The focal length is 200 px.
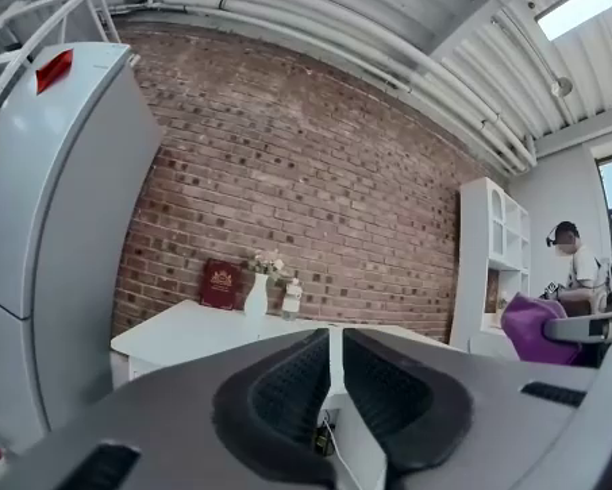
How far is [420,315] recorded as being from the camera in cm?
127.9

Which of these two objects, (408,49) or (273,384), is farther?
(408,49)

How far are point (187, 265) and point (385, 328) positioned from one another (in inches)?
44.20

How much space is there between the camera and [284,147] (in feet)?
3.644

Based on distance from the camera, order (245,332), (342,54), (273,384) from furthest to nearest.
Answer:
1. (342,54)
2. (245,332)
3. (273,384)

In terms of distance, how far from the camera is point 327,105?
120.5 centimetres

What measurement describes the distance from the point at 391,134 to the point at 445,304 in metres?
1.401

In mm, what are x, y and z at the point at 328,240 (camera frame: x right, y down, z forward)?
(129, -23, 1145)

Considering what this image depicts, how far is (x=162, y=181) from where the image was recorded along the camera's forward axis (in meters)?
0.935

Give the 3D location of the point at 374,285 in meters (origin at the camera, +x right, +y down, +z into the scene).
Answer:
(0.420, 0.256, 1.199)

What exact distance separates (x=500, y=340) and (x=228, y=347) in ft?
4.701

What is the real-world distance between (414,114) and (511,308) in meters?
1.870

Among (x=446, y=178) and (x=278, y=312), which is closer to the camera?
(x=278, y=312)

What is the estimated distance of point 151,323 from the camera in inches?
21.42

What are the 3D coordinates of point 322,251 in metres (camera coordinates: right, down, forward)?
(0.089, 0.038, 1.130)

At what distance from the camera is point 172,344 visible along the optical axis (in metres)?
0.463

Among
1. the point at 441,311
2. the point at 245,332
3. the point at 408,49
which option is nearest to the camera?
the point at 245,332

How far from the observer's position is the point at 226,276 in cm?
94.9

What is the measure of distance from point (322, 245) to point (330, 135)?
0.709 m

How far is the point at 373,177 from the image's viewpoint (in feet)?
4.107

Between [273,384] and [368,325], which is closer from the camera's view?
[273,384]

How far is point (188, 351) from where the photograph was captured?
1.504 feet

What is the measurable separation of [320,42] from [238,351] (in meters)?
1.724
